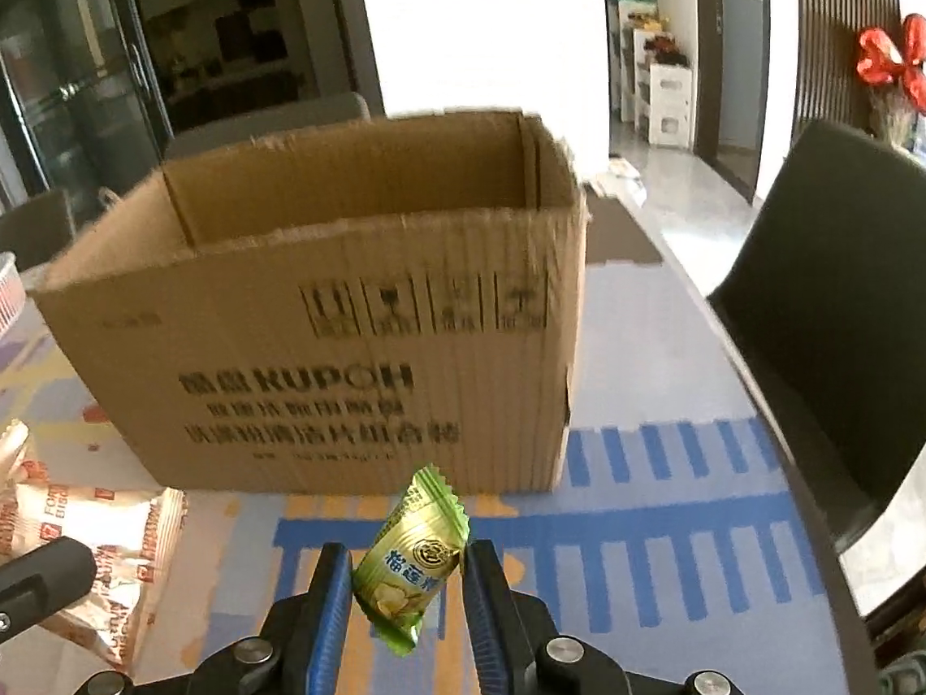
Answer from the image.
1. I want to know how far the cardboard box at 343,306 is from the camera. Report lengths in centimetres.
16.5 centimetres
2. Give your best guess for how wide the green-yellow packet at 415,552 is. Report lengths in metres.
0.019 metres
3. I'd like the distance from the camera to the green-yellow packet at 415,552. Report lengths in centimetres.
11.2 centimetres
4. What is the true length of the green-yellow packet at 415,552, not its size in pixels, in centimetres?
3.8 centimetres
